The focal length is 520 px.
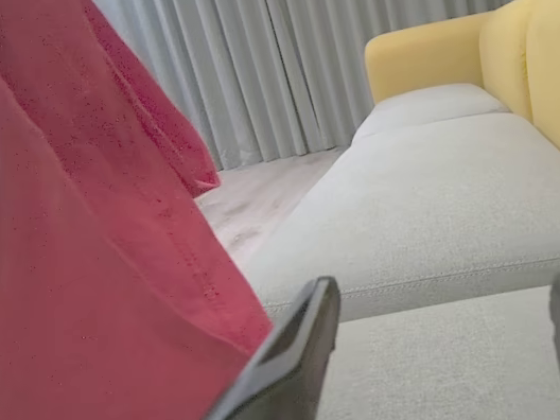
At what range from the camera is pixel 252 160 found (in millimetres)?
4041

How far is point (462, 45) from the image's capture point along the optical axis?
2.60m

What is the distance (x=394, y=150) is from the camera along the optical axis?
1.22 metres

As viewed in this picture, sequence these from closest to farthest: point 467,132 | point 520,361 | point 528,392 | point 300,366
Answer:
point 300,366
point 528,392
point 520,361
point 467,132

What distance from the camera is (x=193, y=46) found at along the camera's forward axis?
3922mm

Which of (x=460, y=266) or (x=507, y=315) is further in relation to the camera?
(x=460, y=266)

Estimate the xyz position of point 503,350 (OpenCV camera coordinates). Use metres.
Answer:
(0.148, 0.096, 0.327)

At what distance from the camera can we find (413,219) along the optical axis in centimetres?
70.6

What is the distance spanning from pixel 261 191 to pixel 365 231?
2328 millimetres

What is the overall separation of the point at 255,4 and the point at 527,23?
2.55m

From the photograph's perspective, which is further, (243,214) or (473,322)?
(243,214)

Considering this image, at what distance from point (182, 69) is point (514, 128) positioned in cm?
314.5

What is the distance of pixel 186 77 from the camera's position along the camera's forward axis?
399.5 cm

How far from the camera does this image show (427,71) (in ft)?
8.98

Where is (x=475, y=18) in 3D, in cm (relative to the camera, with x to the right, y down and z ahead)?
(98.7, -100.3, 261.6)

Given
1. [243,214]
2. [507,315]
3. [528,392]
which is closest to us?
[528,392]

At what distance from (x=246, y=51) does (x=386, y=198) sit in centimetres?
321.4

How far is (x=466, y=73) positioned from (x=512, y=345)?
2.57m

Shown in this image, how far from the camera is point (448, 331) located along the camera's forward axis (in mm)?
382

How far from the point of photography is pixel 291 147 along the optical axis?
3942 millimetres

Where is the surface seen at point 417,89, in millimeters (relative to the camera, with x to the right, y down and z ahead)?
(725, -657, 2796)

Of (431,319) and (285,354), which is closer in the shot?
(285,354)

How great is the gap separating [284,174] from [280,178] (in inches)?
4.37
